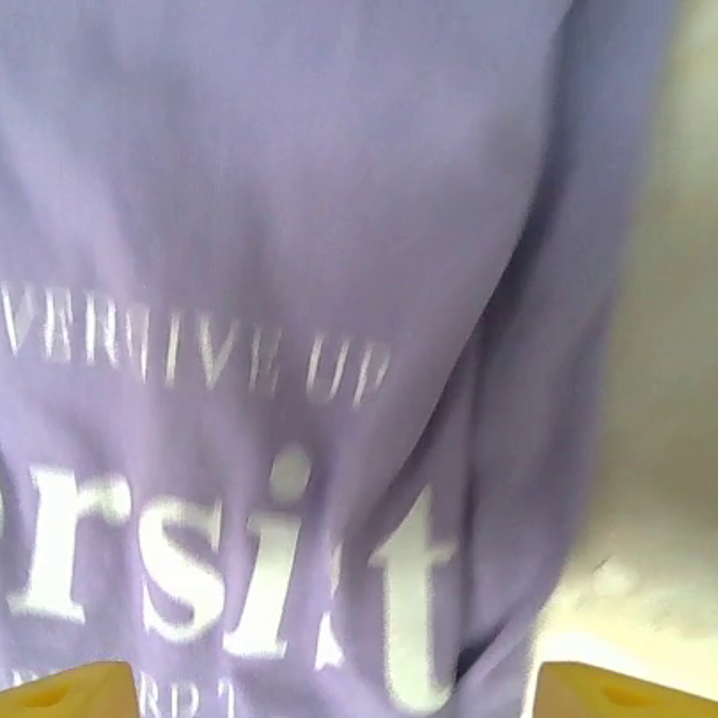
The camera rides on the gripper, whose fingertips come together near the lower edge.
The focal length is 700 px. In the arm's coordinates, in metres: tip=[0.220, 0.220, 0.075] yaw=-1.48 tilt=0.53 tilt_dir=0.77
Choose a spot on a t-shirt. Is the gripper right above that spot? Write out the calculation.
T-shirt: pixel (199, 309)
Where the gripper would land: (431, 583)
Gap right in the picture ≈ -0.045 m
Gap up in the picture ≈ 0.058 m
Picture right, in the arm's axes = (cos(yaw), sin(yaw)) = (cos(-1.48), sin(-1.48)) = (0.091, -0.996)
Picture up, in the arm's axes = (-sin(yaw), cos(yaw)) = (0.996, 0.091)
Move = gap right * picture right + gap up * picture up = -0.045 * (0.091, -0.996) + 0.058 * (0.996, 0.091) = (0.054, 0.050) m
Target = tip + move = (0.220, 0.220) + (0.054, 0.050) = (0.274, 0.270) m
Distance to move = sqrt(0.054^2 + 0.050^2) = 0.074 m
Lined up (within 0.02 m)? 0.074 >= 0.02, so no
